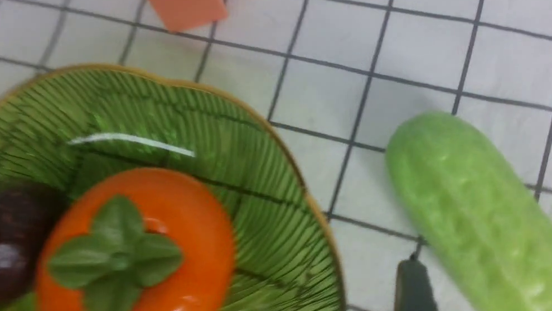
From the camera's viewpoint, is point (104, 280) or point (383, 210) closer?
point (104, 280)

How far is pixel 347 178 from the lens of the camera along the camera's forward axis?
27.5 cm

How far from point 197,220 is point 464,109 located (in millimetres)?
156

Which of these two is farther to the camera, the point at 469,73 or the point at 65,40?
the point at 65,40

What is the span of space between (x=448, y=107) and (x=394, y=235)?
77 mm

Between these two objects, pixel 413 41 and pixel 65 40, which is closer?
pixel 413 41

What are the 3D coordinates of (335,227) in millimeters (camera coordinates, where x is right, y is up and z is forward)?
(32, -39, 270)

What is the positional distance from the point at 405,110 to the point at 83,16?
0.216m

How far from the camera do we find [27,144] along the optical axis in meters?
0.290

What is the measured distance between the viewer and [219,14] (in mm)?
309

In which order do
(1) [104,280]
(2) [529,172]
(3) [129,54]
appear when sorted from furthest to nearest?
(3) [129,54] > (2) [529,172] > (1) [104,280]

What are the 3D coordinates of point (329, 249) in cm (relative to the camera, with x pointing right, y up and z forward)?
(2.4, -4.3, 22.8)

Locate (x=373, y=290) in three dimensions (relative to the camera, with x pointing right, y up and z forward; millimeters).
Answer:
(50, -69, 255)

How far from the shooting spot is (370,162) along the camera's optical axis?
0.275 m

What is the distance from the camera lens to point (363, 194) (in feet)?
0.889

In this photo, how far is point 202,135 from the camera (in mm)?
270

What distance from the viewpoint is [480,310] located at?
213 mm

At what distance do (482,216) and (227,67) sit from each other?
0.173 m

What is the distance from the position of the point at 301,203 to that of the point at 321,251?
25 millimetres

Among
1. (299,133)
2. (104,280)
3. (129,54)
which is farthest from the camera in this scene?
(129,54)

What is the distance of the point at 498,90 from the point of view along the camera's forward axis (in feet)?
0.895

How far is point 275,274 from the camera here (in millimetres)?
265
